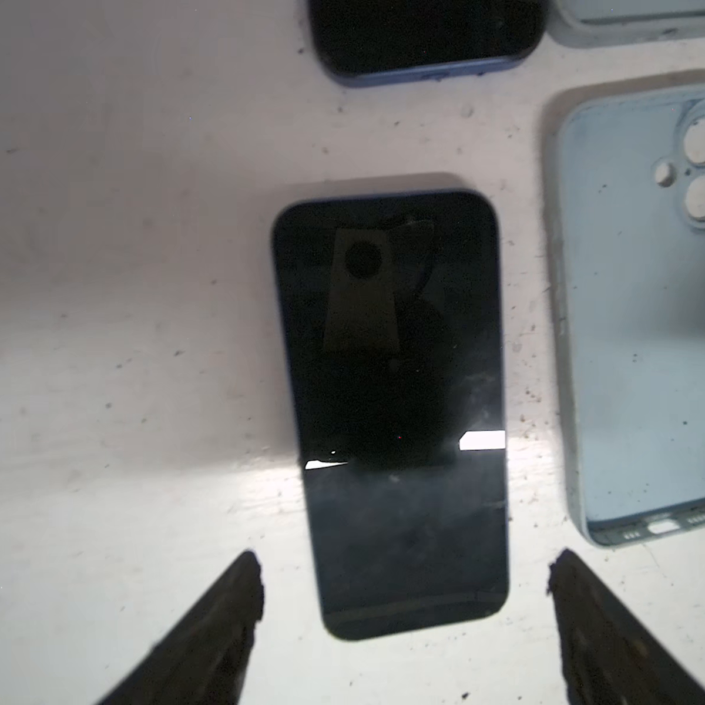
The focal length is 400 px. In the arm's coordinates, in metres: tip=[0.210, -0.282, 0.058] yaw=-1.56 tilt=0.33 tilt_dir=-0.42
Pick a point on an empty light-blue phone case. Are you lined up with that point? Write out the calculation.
Empty light-blue phone case: at (660, 318)
Where the gripper would land: (381, 476)
Error right in the picture ≈ 0.104 m
Error up in the picture ≈ 0.050 m
Picture right, in the arm's axes = (cos(yaw), sin(yaw)) = (cos(-1.56), sin(-1.56)) = (0.011, -1.000)
Picture up, in the arm's axes = (-sin(yaw), cos(yaw)) = (1.000, 0.011)
Move = error right · picture right + error up · picture up = 0.104 · (0.011, -1.000) + 0.050 · (1.000, 0.011) = (0.051, -0.103) m
Target = tip + move = (0.210, -0.282) + (0.051, -0.103) = (0.261, -0.385) m
Distance to move = √(0.051² + (-0.103)²) = 0.115 m
Lined up (within 0.02 m)? 0.115 ≥ 0.02, so no
